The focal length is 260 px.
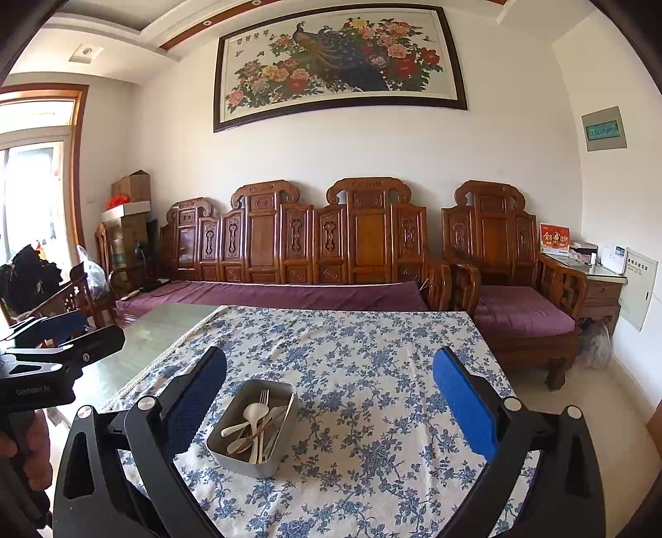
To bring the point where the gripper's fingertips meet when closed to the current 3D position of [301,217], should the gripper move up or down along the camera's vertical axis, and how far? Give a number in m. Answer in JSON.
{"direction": "up", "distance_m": 0.430}

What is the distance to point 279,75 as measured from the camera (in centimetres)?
135.1

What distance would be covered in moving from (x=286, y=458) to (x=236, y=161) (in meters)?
1.821

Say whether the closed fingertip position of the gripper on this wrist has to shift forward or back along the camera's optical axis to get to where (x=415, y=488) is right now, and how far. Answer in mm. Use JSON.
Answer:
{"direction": "forward", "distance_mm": 155}

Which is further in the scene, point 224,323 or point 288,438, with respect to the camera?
point 224,323

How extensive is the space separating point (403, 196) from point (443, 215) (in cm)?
27.3

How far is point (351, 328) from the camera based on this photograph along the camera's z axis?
2.649 ft

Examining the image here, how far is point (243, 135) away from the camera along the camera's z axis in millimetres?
1556

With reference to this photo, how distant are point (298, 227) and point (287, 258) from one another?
21.0 cm

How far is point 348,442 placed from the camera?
0.398 meters

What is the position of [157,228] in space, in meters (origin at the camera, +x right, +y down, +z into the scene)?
(-1.561, -0.464, 1.900)

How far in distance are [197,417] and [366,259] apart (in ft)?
4.854

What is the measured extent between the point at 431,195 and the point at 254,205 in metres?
1.170

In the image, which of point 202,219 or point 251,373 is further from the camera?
point 202,219

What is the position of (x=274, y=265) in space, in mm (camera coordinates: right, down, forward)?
(-358, -91, 1649)

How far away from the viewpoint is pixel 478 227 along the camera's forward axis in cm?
135.4

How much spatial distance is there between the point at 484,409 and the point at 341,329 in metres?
0.753

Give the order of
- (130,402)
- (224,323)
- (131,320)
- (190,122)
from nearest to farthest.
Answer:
(130,402) < (224,323) < (131,320) < (190,122)

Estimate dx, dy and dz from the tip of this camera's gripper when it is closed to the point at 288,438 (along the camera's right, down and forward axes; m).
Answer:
(-0.078, 0.258, 0.275)

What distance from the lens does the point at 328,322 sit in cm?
85.6

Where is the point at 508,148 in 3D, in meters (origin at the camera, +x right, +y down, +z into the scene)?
(1.186, -0.864, 1.210)

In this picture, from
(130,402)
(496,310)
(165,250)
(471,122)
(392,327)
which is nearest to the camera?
(130,402)

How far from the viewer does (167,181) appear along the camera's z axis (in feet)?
5.830

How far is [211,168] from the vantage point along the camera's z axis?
1674 millimetres

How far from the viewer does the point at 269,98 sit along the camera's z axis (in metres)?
1.422

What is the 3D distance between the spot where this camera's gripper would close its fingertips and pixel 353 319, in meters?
0.751

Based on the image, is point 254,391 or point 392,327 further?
point 392,327
